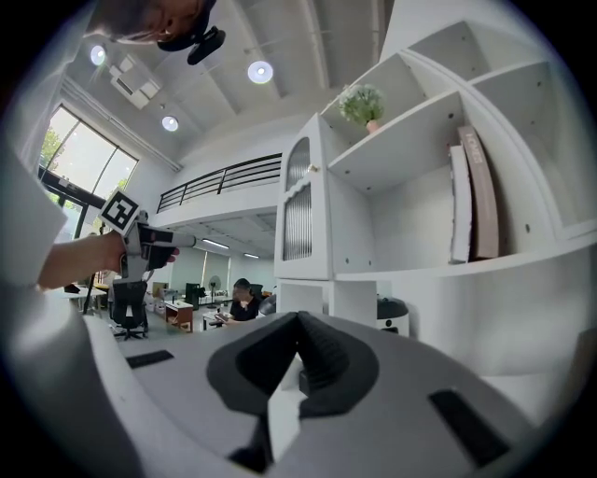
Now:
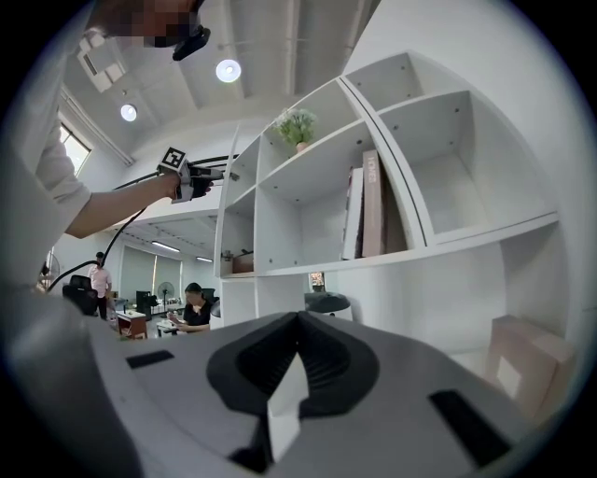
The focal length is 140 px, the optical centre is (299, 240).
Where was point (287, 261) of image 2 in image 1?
[363, 262]
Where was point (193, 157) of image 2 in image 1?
[239, 159]
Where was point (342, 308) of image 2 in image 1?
[399, 315]
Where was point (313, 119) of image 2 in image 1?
[380, 95]
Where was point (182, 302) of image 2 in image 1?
[228, 295]
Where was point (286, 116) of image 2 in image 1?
[351, 92]
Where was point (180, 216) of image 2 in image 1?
[229, 215]
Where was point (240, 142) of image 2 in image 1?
[284, 140]
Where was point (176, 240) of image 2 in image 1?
[226, 238]
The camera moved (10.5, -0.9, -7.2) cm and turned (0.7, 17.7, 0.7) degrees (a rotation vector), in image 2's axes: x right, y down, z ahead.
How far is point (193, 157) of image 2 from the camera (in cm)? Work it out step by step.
Same point in image 1: (239, 159)
Lens distortion: too large to triangulate
Depth by eye ≈ 245.1 cm
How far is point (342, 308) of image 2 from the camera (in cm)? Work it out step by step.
Same point in image 1: (399, 315)
Lens distortion: too large to triangulate
Depth by eye ≈ 111.2 cm
